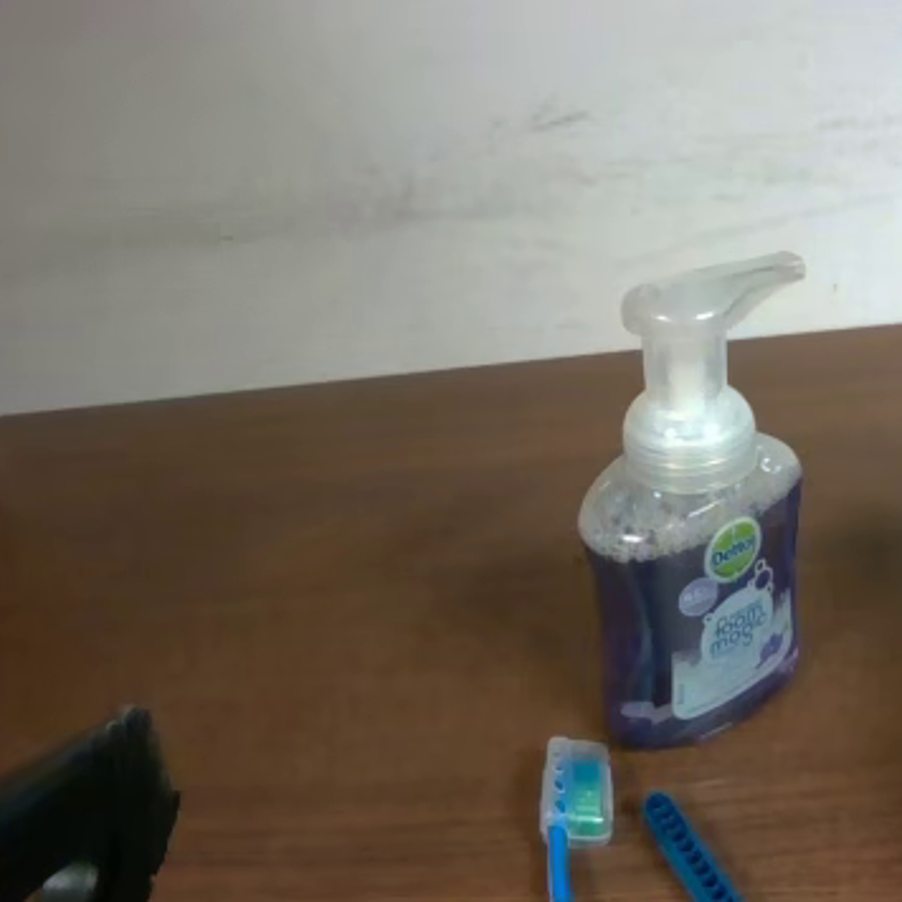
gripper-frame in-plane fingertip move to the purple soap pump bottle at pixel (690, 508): 3.7 centimetres to the right; 5.4 centimetres down
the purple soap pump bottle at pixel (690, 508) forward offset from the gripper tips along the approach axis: 15.2 centimetres
